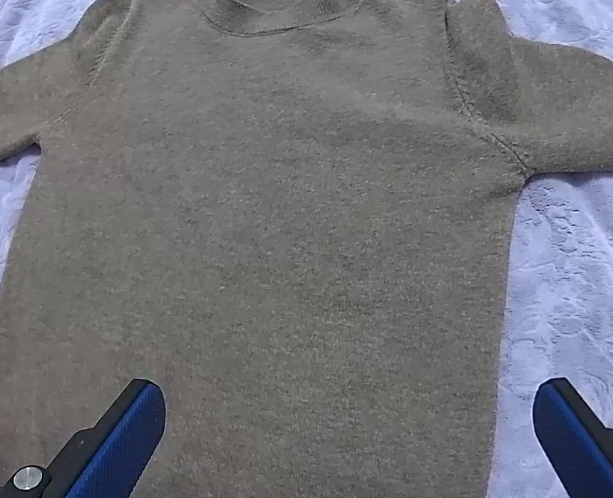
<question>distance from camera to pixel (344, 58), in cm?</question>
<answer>roughly 34.4 centimetres</answer>
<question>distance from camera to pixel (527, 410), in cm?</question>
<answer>roughly 24.5 centimetres</answer>
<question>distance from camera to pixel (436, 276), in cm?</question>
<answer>roughly 27.9 centimetres</answer>
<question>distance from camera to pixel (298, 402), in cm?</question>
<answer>roughly 25.9 centimetres</answer>
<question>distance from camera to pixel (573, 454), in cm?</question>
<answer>roughly 7.7 centimetres</answer>
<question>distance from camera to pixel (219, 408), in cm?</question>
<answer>roughly 26.5 centimetres</answer>
